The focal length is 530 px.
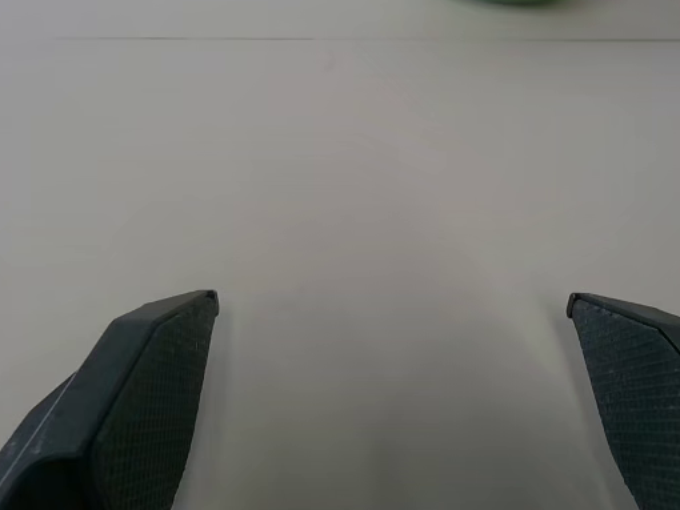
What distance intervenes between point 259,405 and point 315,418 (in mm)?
11

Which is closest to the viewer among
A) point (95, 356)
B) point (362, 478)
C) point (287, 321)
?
point (95, 356)

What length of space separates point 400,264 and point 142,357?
70 mm

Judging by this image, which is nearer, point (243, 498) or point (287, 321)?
point (243, 498)

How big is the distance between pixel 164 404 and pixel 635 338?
7.0cm

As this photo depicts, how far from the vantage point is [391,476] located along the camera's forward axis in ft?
0.299

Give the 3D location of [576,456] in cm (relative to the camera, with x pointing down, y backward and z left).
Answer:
(3.6, -9.3, -4.3)

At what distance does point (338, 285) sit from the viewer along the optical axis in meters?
0.120

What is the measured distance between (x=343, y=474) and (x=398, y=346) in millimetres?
28

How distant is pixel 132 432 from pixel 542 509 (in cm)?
6.7

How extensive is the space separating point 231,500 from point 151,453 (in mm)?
24

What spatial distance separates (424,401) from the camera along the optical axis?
0.099 m

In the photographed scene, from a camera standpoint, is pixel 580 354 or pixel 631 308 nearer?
pixel 631 308

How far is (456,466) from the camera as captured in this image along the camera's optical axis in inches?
3.61

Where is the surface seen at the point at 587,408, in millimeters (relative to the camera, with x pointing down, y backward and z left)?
(30, -100, -48)

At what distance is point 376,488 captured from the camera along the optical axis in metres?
0.090

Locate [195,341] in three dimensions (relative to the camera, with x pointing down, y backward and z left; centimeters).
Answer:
(1.5, -9.0, 2.4)

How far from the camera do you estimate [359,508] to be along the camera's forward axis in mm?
87

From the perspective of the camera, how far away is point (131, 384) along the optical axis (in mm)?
65

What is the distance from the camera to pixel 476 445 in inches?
3.66

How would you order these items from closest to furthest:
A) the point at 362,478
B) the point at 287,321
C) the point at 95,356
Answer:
the point at 95,356
the point at 362,478
the point at 287,321

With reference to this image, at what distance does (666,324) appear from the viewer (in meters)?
0.074
